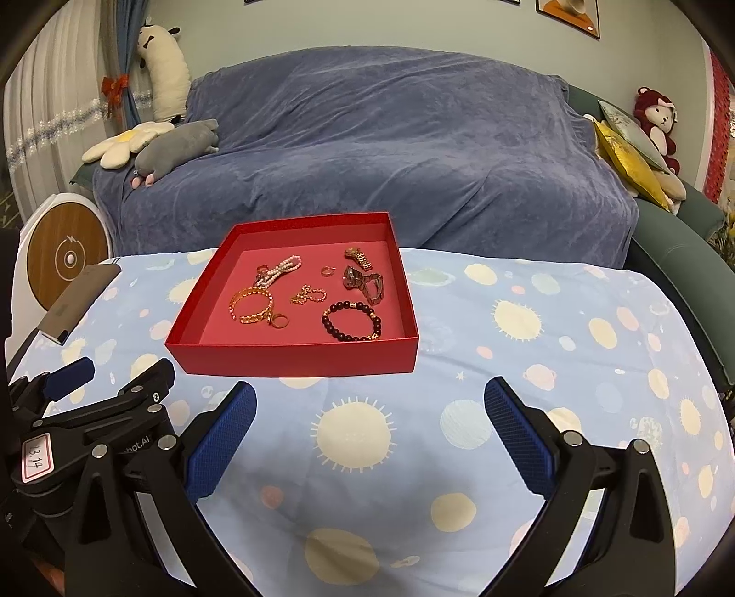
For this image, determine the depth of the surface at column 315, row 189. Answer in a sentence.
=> The surface at column 315, row 189 sits 769 millimetres from the camera.
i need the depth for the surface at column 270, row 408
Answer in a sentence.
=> The camera sees the surface at column 270, row 408 at a depth of 229 millimetres.
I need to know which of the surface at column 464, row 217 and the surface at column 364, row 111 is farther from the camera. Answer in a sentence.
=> Measured from the camera, the farther of the surface at column 464, row 217 and the surface at column 364, row 111 is the surface at column 364, row 111.
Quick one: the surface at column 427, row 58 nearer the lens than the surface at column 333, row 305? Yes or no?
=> no
